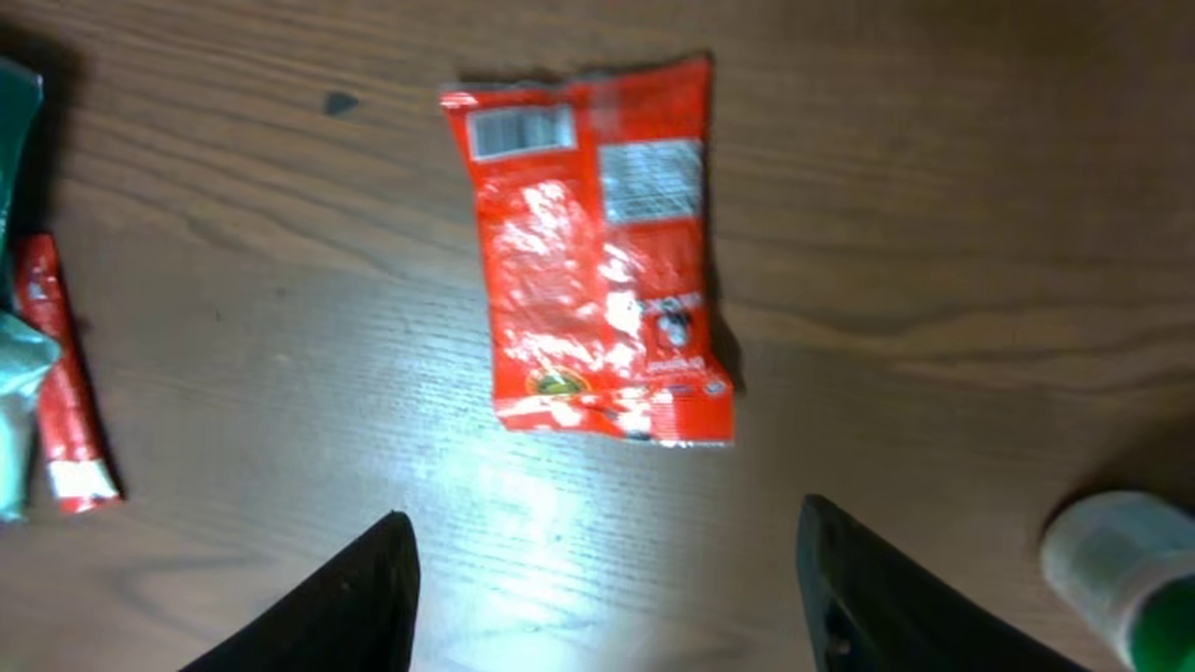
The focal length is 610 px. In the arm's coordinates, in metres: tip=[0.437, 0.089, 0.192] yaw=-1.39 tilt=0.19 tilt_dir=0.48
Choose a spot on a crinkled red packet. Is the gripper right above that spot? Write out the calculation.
Crinkled red packet: at (583, 150)
Where the gripper would land: (617, 314)
Offset right in the picture: about -0.016 m
Offset up in the picture: about 0.069 m
Picture right, in the arm's axes = (cos(yaw), sin(yaw)) = (cos(-1.39), sin(-1.39)) = (0.180, -0.984)
Picture up, in the arm's axes = (-sin(yaw), cos(yaw)) = (0.984, 0.180)
Move = offset right * picture right + offset up * picture up = -0.016 * (0.180, -0.984) + 0.069 * (0.984, 0.180) = (0.065, 0.028) m
Target = tip + move = (0.437, 0.089) + (0.065, 0.028) = (0.502, 0.117) m
Distance to move = sqrt(0.065^2 + 0.028^2) = 0.071 m
Lined up (within 0.02 m)? 0.071 >= 0.02, so no
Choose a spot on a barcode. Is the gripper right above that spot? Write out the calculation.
Barcode: at (512, 131)
Where the gripper would land: (617, 314)
Offset right in the picture: about -0.045 m
Offset up in the picture: about 0.077 m
Picture right, in the arm's axes = (cos(yaw), sin(yaw)) = (cos(-1.39), sin(-1.39)) = (0.180, -0.984)
Picture up, in the arm's axes = (-sin(yaw), cos(yaw)) = (0.984, 0.180)
Move = offset right * picture right + offset up * picture up = -0.045 * (0.180, -0.984) + 0.077 * (0.984, 0.180) = (0.068, 0.058) m
Target = tip + move = (0.437, 0.089) + (0.068, 0.058) = (0.505, 0.147) m
Distance to move = sqrt(0.068^2 + 0.058^2) = 0.089 m
Lined up (within 0.02 m)? 0.089 >= 0.02, so no
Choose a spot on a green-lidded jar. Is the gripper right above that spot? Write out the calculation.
Green-lidded jar: at (1117, 544)
Where the gripper would land: (617, 314)
Offset right in the picture: about 0.228 m
Offset up in the picture: about -0.102 m
Picture right, in the arm's axes = (cos(yaw), sin(yaw)) = (cos(-1.39), sin(-1.39)) = (0.180, -0.984)
Picture up, in the arm's axes = (-sin(yaw), cos(yaw)) = (0.984, 0.180)
Move = offset right * picture right + offset up * picture up = 0.228 * (0.180, -0.984) + (-0.102) * (0.984, 0.180) = (-0.059, -0.243) m
Target = tip + move = (0.437, 0.089) + (-0.059, -0.243) = (0.378, -0.154) m
Distance to move = sqrt((-0.059)^2 + (-0.243)^2) = 0.250 m
Lined up (within 0.02 m)? 0.250 >= 0.02, so no
